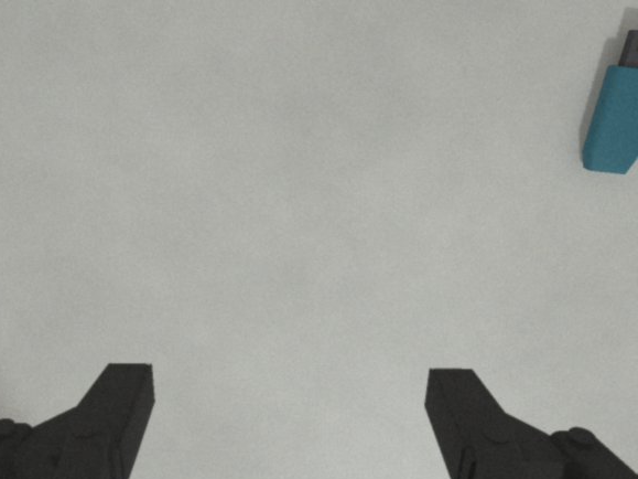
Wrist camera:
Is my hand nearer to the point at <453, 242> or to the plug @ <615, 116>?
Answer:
The hand is nearer to either the point at <453, 242> or the plug @ <615, 116>, and that one is the point at <453, 242>.
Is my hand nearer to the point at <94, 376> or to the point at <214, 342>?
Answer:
The hand is nearer to either the point at <94, 376> or the point at <214, 342>, and that one is the point at <214, 342>.
